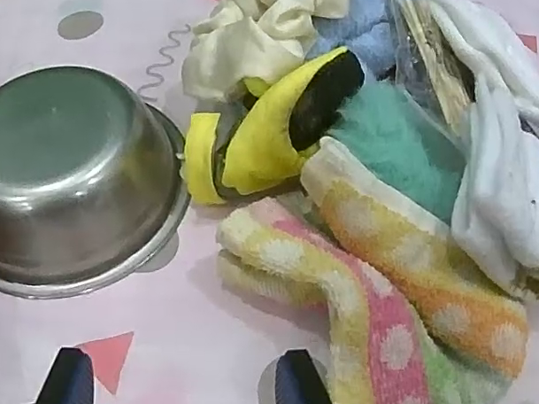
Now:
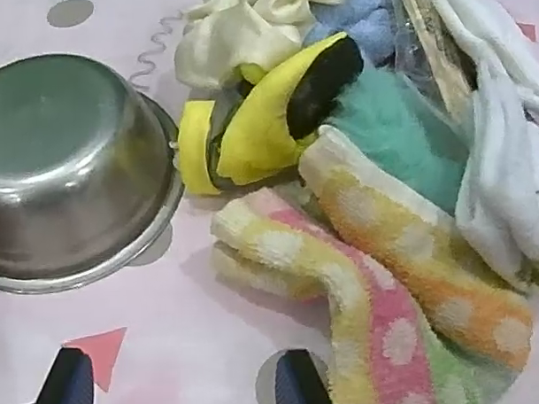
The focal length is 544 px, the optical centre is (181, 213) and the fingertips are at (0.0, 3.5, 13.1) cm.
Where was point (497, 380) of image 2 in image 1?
[493, 385]
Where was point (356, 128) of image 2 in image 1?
[356, 141]
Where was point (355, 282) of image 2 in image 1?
[353, 289]
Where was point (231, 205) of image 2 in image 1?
[235, 214]
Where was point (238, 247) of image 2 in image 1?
[241, 255]
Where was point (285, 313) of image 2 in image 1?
[287, 318]
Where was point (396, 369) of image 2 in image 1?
[393, 373]
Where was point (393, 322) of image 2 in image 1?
[390, 328]
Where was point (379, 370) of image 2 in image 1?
[376, 375]
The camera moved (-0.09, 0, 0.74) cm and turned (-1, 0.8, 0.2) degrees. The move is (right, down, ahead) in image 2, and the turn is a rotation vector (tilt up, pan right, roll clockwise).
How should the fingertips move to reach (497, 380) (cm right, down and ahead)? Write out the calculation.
In image 1: (493, 385)
Lens distortion: noticeable, but triangulation still works here
With the camera's turn undone = (493, 385) rotated by (1, -0.8, -0.2) degrees = (482, 372)
Disparity in x = 482 - 497 = -15 px
Pixels from centre = 482 - 181 = 301 px
Depth = (focal length * move right - pixels from centre * move ahead) / disparity = (544 * (-0.09) - 301 * 0.74) / (-15) = (-48.96 - 222.74) / (-15) = -271.7 / (-15) = 18.1 cm
Right of the camera ~ 12.5 cm
Down from the camera ~ 6.6 cm
From the fingertips = (right, down, depth) - fingertips = (12.5, 6.6, 18.1) - (0.0, 3.5, 13.1) = (12.5, 3.1, 5.0) cm
Between the fingers? no
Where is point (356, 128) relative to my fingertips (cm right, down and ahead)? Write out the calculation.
In image 1: (356, 141)
Lens distortion: small
With the camera's turn undone = (356, 141) rotated by (1, -0.8, -0.2) degrees = (348, 131)
Disparity in x = 348 - 356 = -8 px, too small to triangulate
Depth ~ 20.2 cm
Right of the camera ~ 6.8 cm
Down from the camera ~ -3.3 cm
From the fingertips = (right, down, depth) - fingertips = (6.8, -3.3, 20.2) - (0.0, 3.5, 13.1) = (6.8, -6.8, 7.1) cm
Between the fingers? no
